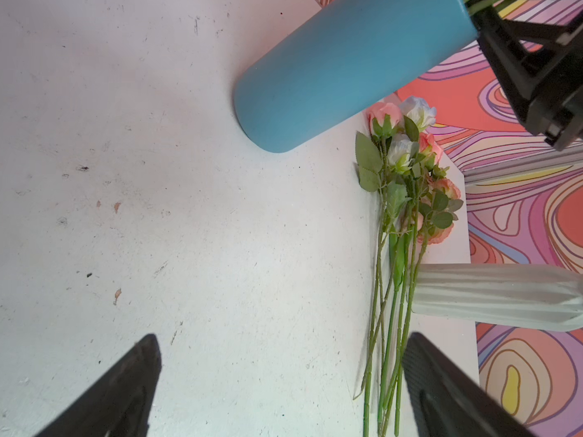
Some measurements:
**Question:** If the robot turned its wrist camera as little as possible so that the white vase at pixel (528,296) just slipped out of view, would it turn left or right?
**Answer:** Left.

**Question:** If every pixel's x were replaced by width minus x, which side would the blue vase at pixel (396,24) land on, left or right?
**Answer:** Left.

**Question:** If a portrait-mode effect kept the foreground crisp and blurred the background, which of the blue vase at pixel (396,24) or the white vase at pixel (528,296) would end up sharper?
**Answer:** The blue vase.

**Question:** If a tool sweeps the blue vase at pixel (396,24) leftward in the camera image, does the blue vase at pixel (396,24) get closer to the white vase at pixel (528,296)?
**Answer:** No.

